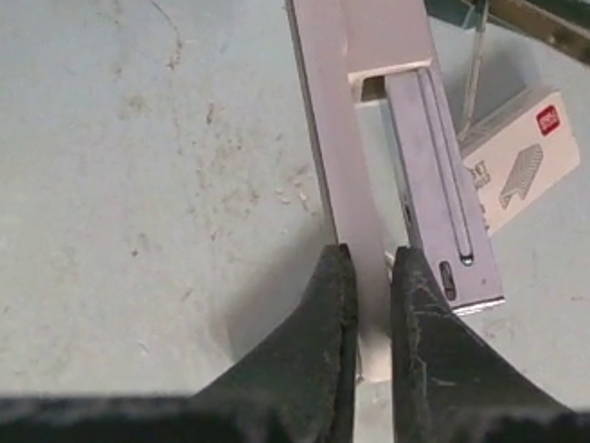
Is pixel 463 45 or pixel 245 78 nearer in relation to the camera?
pixel 245 78

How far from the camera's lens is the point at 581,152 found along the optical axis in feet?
0.912

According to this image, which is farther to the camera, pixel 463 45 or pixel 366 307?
pixel 463 45

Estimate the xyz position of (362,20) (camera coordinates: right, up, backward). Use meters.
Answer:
(0.015, 0.043, -0.161)

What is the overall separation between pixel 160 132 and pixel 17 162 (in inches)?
1.40

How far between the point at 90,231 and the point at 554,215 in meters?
0.166

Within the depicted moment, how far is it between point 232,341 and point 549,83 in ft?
0.456

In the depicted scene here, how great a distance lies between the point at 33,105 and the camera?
19.4 centimetres

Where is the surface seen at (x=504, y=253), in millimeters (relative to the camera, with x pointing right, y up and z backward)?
(76, -11, -274)

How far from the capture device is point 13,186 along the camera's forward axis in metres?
0.197

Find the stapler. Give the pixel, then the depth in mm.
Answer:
(340,42), 159 mm

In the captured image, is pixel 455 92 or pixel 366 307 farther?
pixel 455 92

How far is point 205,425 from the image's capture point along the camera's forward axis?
0.117 feet

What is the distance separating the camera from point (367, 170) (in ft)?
0.498

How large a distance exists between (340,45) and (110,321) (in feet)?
0.339

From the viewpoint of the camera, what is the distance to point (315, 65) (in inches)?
6.26

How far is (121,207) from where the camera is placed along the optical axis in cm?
21.0

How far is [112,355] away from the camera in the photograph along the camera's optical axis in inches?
8.64
